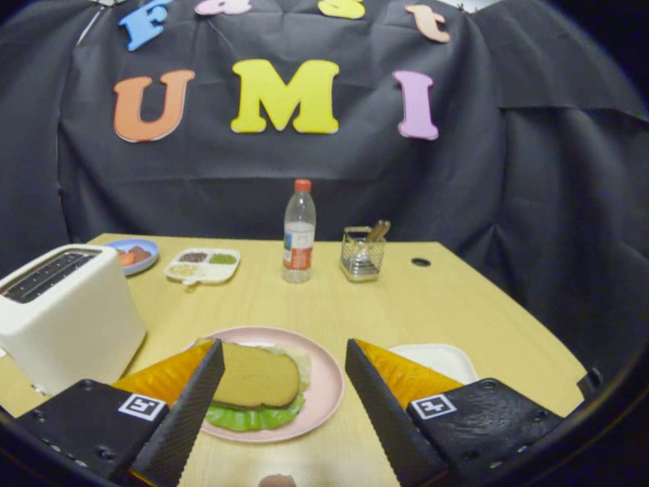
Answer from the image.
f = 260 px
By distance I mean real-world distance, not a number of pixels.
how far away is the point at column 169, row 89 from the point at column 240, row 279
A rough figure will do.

Around 80 cm

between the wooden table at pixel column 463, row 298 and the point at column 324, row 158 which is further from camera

The point at column 324, row 158

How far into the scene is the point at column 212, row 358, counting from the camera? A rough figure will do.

Around 12 cm

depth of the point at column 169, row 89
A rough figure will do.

Around 63 cm

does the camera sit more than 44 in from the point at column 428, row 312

No

